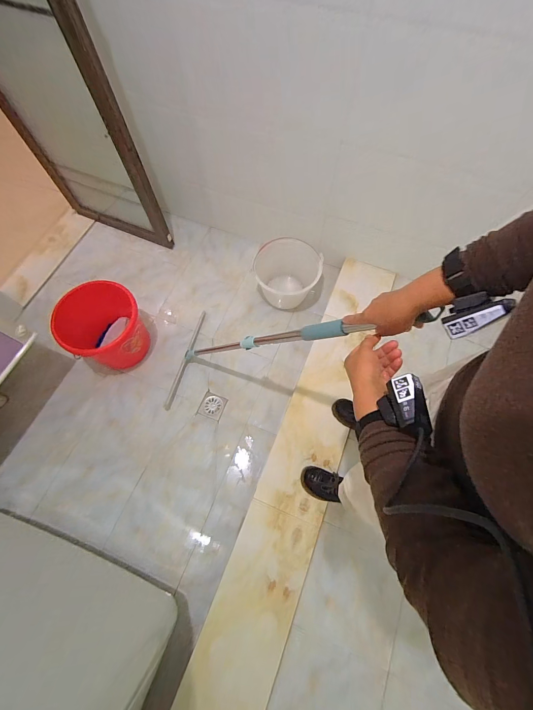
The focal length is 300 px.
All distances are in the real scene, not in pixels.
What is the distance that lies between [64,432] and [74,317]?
0.461 metres

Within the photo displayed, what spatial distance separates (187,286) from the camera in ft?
4.966

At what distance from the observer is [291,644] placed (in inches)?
35.96

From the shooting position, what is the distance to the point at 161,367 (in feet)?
4.232

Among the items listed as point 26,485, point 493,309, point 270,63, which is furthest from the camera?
point 26,485

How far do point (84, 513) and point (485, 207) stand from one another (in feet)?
5.926

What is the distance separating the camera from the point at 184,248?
154.5 centimetres

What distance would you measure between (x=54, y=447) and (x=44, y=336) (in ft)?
1.634

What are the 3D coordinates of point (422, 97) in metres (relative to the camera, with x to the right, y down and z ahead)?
(0.445, -0.735, 0.855)

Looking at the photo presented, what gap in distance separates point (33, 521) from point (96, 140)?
56.35 inches

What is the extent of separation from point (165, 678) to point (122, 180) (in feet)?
5.727

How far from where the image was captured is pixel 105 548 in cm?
104.5

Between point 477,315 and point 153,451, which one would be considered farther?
point 153,451

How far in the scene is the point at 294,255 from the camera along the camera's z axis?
1415mm

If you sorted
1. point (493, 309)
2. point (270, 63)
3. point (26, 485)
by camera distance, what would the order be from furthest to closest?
point (26, 485), point (270, 63), point (493, 309)

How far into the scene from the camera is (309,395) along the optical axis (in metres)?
1.182

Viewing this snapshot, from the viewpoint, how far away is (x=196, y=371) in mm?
1314

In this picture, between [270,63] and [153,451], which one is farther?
[153,451]

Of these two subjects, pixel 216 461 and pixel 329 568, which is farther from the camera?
pixel 216 461

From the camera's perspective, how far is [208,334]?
139.2 cm

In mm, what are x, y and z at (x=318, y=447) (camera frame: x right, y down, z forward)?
(192, 344, 1120)

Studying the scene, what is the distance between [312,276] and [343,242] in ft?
0.649

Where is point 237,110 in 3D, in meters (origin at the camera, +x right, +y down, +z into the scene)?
(-0.106, -0.905, 1.109)
